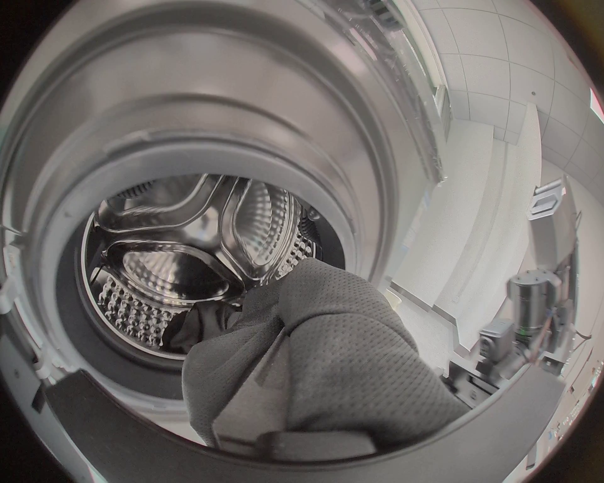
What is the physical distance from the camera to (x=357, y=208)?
15.2 cm

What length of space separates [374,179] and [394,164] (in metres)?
0.033

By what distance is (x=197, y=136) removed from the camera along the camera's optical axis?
59mm

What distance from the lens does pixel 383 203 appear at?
0.555 ft

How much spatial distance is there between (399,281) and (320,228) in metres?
2.461

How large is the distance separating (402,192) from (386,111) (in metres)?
0.104

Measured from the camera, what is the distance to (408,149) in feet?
0.486

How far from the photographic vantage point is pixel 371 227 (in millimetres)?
179

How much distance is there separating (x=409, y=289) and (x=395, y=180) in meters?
2.434

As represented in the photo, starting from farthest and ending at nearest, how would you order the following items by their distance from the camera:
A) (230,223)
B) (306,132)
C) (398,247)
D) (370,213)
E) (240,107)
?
(230,223) → (398,247) → (370,213) → (306,132) → (240,107)

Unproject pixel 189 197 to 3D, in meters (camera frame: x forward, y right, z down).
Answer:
(0.284, -0.228, -0.088)

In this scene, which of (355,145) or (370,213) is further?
(370,213)

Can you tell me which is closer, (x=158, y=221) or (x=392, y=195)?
(x=392, y=195)

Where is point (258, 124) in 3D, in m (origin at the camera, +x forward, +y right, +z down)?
(0.074, -0.023, -0.063)

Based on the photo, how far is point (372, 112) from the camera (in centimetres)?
10.3

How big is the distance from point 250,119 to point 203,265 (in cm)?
39.3

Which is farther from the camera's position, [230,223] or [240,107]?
[230,223]

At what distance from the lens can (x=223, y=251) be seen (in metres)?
0.381

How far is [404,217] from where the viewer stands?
0.212m

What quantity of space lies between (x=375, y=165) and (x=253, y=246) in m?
0.373

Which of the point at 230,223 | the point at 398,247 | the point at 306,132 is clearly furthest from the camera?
the point at 230,223

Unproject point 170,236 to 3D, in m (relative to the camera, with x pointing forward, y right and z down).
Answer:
(0.294, -0.283, -0.009)

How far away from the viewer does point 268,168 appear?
8.4cm
